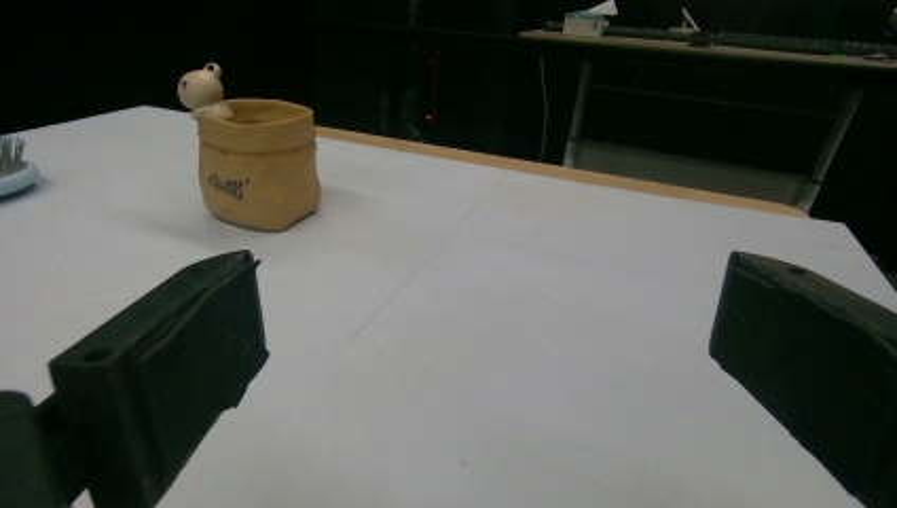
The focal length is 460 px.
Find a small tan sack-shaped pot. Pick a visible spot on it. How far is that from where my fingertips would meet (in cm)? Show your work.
Where the fingertips would meet: pixel (483, 280), depth ≈ 11.2 cm
Small tan sack-shaped pot: pixel (259, 185), depth ≈ 30.6 cm
Ahead = object depth - fingertip depth = 30.6 - 11.2 = 19.4 cm
Right of the fingertips ≈ -13.4 cm
Down from the fingertips ≈ -5.2 cm
Total distance = √(ahead² + right² + down²) = √(19.4² + (-13.4)² + (-5.2)²) = 24.1 cm
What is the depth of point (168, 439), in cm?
6.4
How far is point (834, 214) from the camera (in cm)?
144.8
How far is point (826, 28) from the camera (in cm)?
147.8
